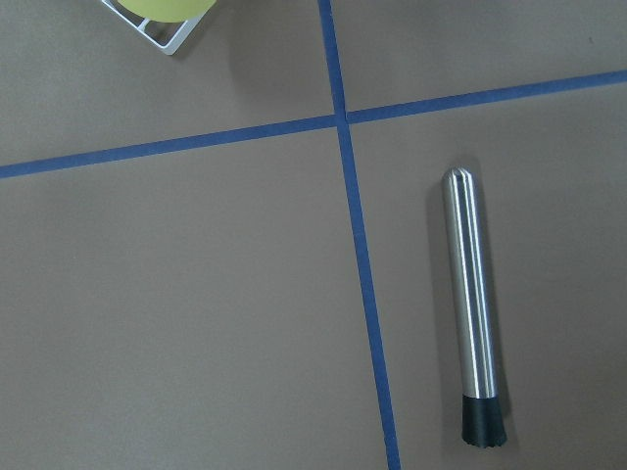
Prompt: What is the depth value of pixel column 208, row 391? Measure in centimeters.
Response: 37 cm

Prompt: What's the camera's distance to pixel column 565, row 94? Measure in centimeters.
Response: 36 cm

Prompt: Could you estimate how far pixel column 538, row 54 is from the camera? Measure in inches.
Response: 14 in

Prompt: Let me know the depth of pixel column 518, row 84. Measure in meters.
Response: 0.36 m

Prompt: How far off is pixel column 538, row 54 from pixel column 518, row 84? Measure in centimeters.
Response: 3 cm

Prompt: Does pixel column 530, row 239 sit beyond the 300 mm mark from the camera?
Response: yes

